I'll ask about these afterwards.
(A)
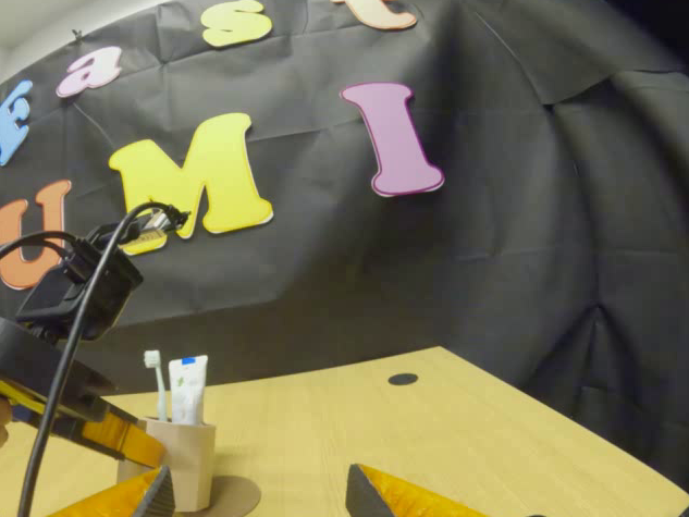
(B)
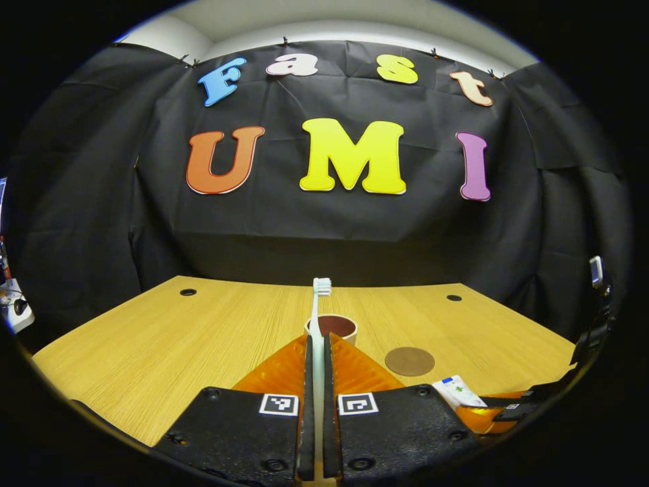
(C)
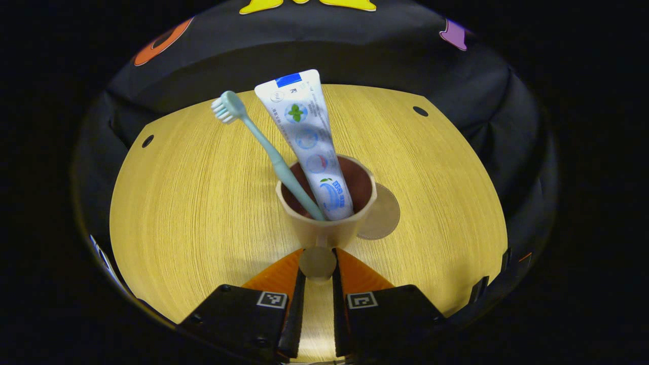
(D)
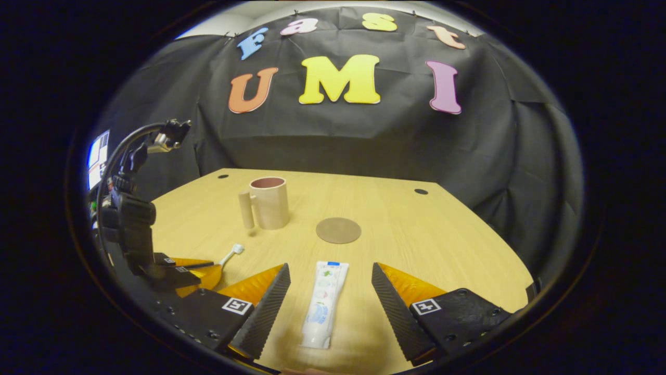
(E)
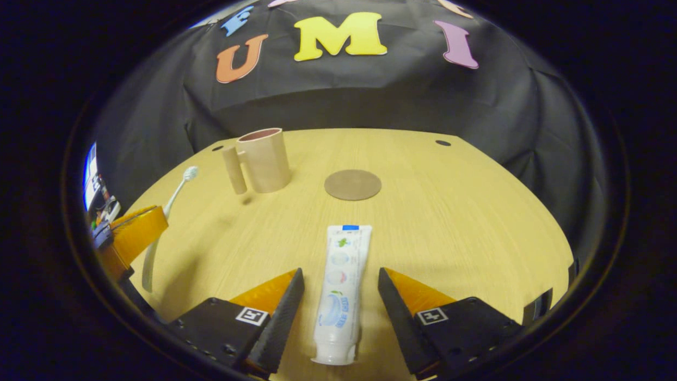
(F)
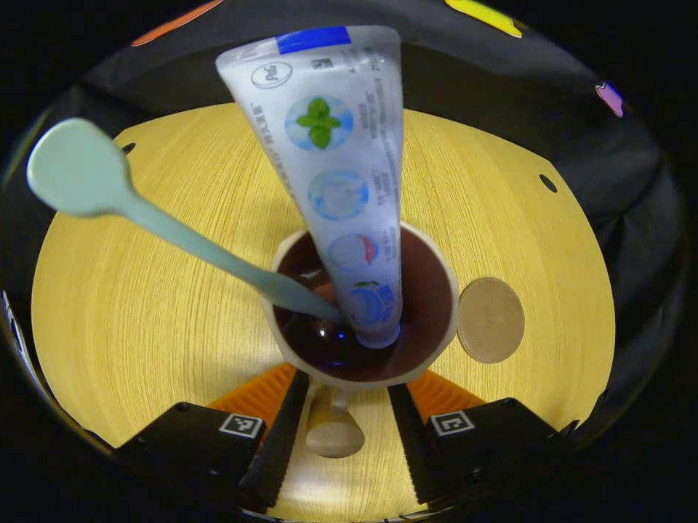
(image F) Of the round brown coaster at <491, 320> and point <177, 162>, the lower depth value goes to the round brown coaster at <491, 320>.
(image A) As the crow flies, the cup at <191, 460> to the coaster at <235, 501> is 3.6 in.
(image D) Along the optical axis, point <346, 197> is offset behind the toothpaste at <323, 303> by 13.4 in.
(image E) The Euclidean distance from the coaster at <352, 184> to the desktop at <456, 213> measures 6.8 in.
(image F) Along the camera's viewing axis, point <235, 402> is 3.1 in out.
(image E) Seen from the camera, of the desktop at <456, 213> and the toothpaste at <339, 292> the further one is the desktop.
